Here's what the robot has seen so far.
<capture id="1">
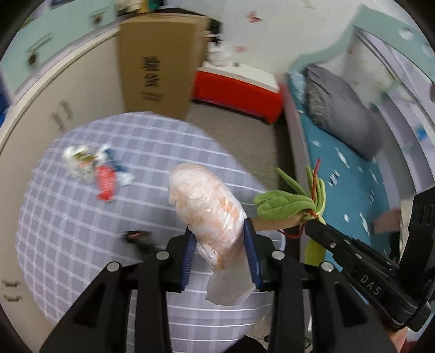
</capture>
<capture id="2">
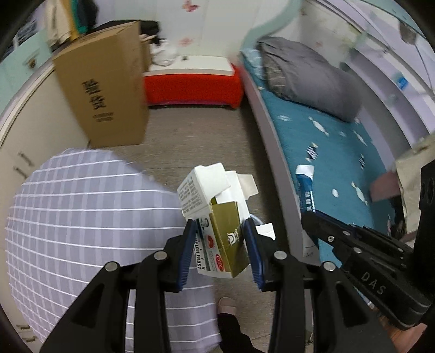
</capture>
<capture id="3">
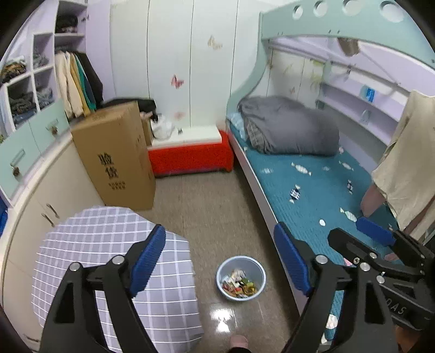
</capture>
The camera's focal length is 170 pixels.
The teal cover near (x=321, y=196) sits 90.4 centimetres from the camera.
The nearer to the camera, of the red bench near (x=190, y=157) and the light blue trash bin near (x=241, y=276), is the light blue trash bin.
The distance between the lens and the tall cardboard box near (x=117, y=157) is 95.5 centimetres.
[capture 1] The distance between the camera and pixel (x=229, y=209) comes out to 10.7 centimetres.
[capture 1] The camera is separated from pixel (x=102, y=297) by 4.6 centimetres.
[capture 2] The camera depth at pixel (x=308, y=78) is 78.5 centimetres.
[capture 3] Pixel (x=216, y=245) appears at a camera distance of 111.0 centimetres.
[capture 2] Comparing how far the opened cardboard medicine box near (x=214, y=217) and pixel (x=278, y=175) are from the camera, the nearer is the opened cardboard medicine box near (x=214, y=217).
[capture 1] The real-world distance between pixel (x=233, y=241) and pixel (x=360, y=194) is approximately 122.4 centimetres.
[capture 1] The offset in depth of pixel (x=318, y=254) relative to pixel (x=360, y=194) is -71.8 centimetres.
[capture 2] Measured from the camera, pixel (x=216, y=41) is 103.4 centimetres away.
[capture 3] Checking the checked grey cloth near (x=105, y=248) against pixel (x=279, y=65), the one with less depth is the checked grey cloth near (x=105, y=248).
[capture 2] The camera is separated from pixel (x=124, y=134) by 98.3 centimetres.
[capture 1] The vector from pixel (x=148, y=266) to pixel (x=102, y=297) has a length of 2.9 centimetres.
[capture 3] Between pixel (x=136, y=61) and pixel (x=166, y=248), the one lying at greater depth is pixel (x=136, y=61).
